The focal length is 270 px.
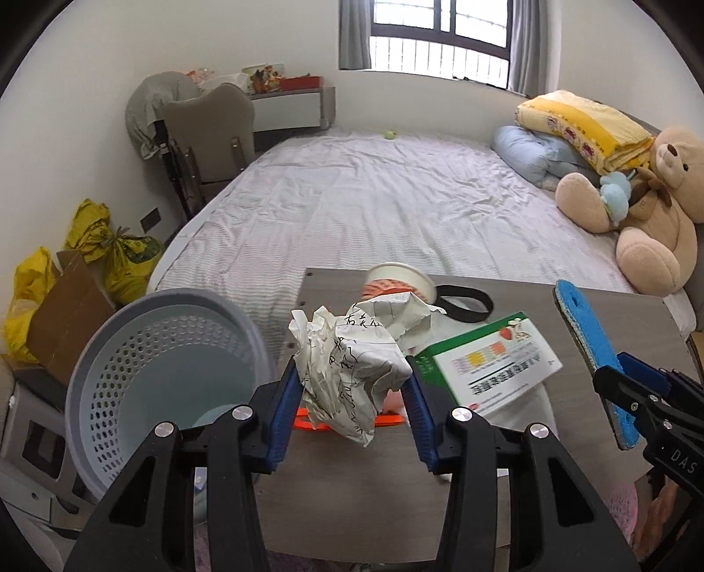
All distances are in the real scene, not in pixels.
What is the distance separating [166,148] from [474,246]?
142.6cm

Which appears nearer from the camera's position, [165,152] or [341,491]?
[341,491]

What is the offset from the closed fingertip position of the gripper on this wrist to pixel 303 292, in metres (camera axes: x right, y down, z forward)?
(-0.057, -0.037, 0.183)

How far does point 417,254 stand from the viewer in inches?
20.34

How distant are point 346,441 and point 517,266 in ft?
1.666

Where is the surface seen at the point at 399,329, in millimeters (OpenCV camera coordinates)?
(23, 17, 128)

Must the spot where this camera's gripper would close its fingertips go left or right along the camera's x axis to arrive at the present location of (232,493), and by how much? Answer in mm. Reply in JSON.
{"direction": "left", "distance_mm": 26}

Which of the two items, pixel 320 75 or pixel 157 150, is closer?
pixel 157 150

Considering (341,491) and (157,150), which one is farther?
(157,150)

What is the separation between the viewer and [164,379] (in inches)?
12.32

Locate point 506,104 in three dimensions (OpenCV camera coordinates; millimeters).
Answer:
(982, -1208, 1188)

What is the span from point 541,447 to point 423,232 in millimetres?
562

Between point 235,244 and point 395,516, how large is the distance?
0.548 m

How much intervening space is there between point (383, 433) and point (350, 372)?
0.429ft

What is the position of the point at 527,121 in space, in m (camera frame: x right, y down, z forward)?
(0.928, -0.916, 0.980)

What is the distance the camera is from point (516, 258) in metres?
0.523

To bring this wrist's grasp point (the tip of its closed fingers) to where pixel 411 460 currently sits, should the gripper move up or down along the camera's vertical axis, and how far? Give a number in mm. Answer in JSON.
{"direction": "down", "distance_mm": 98}

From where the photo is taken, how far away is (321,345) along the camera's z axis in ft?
0.369

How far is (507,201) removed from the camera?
2.449ft

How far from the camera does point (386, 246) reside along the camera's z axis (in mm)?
532

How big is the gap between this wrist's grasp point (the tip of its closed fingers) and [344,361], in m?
0.028

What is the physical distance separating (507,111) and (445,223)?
1402 mm

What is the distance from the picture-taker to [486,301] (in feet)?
0.914

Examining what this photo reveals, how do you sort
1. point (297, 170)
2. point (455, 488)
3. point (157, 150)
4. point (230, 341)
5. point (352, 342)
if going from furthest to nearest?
point (157, 150) → point (297, 170) → point (230, 341) → point (352, 342) → point (455, 488)

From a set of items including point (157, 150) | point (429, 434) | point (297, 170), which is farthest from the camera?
point (157, 150)

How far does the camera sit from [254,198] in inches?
27.43

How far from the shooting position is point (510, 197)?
782mm
